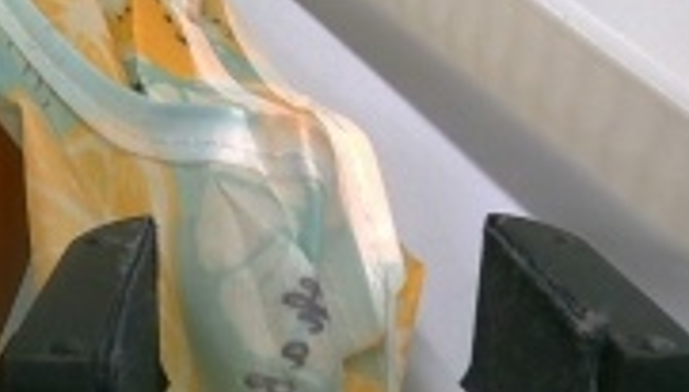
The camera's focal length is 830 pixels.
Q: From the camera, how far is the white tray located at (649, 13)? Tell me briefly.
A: Maybe 18.2 cm.
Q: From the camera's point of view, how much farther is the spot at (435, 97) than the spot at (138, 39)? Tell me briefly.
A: 6.4 cm more distance.
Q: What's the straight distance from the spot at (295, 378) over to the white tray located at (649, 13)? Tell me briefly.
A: Roughly 12.7 cm.
